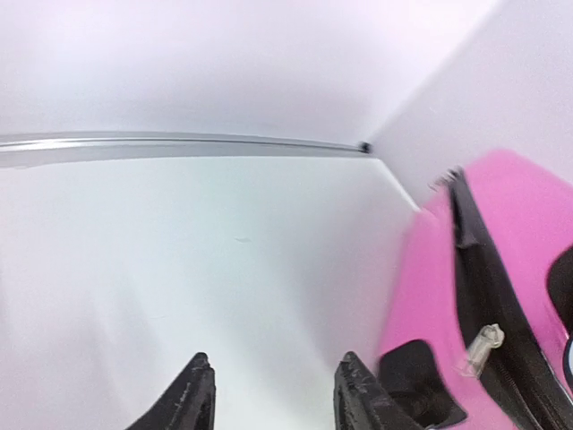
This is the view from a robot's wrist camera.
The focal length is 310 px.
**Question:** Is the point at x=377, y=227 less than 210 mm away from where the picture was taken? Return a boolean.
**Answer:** false

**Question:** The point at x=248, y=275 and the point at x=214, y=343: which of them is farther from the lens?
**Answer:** the point at x=248, y=275

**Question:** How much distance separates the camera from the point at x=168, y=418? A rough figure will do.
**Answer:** around 56 mm

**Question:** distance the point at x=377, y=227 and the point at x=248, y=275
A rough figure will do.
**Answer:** around 244 mm

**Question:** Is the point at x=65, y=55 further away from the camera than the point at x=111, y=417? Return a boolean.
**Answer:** true

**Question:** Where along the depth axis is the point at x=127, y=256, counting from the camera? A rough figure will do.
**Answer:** around 187 mm

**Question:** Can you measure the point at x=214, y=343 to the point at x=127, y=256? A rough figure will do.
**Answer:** around 81 mm

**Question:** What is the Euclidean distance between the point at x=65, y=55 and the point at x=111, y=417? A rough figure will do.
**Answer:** around 246 mm

